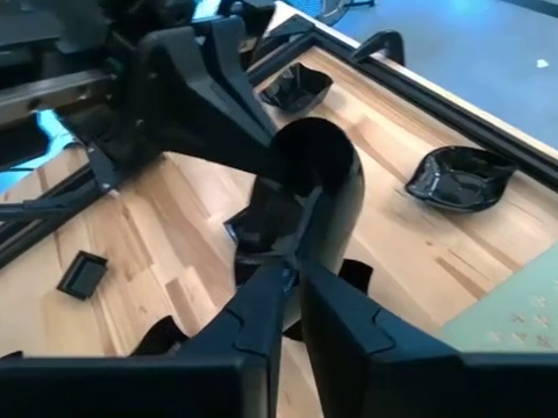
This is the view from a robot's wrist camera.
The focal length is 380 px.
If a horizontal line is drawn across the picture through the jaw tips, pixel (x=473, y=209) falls above it.
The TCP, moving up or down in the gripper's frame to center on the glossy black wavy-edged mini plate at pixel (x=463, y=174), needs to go 5 centimetres down.
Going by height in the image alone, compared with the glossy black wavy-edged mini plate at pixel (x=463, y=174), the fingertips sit lower.
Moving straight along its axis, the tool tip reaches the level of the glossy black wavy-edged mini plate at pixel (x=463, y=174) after 30 centimetres.
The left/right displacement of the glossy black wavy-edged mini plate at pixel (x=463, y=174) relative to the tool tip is 21 centimetres to the right.
